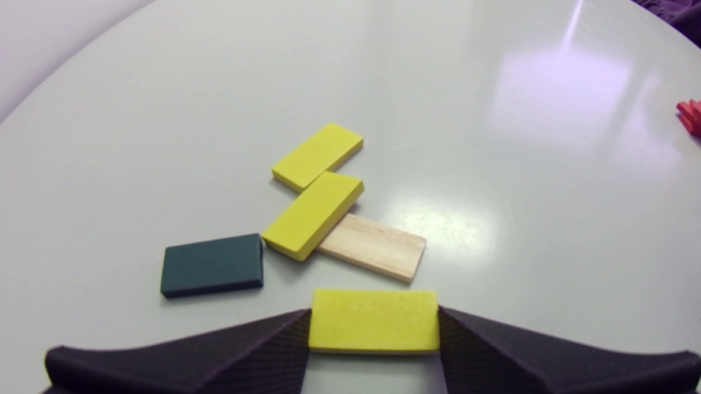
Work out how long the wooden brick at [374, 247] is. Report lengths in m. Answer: 0.035 metres
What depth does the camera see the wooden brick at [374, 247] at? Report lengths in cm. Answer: 13.3 centimetres
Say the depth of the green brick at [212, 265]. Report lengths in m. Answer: 0.125 metres
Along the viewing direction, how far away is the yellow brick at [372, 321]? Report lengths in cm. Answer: 14.2 centimetres
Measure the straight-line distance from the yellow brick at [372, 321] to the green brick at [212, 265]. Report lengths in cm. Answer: 6.7 centimetres
